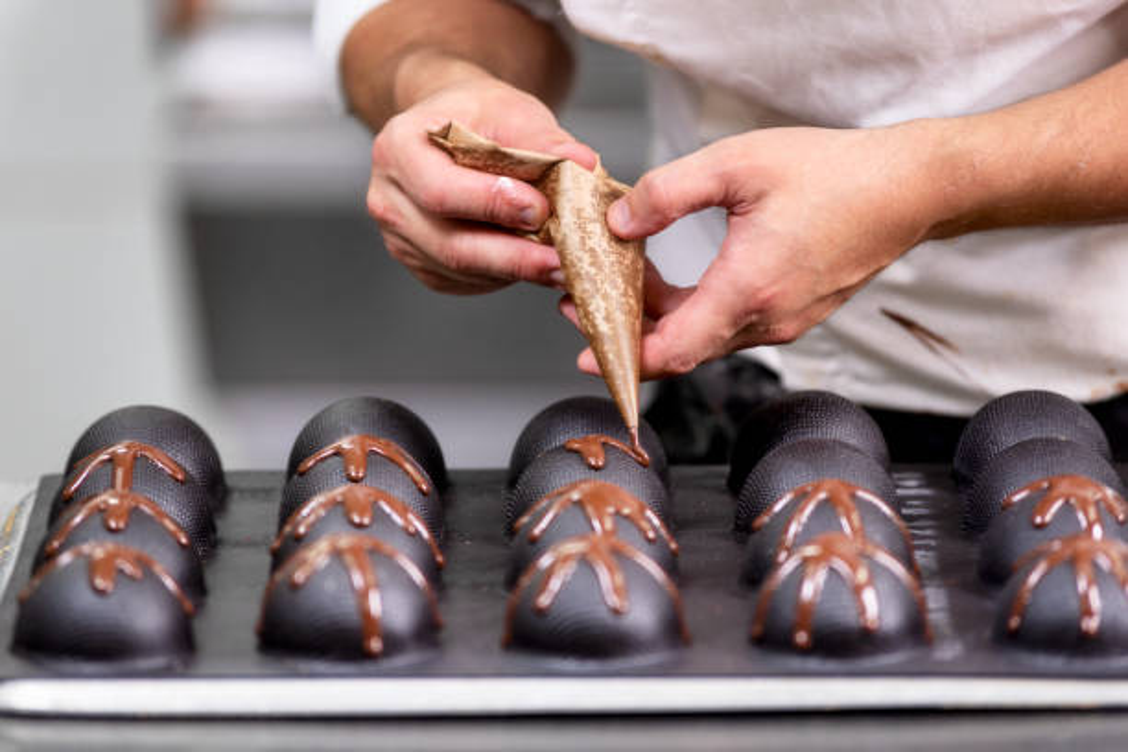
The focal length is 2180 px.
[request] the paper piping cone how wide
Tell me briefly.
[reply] 4.4 cm wide.
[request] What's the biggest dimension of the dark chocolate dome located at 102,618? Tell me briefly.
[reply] close to 6.8 cm
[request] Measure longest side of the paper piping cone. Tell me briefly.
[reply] 16.3 cm.
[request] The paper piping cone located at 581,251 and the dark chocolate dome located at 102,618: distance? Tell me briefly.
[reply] About 26.3 cm apart.
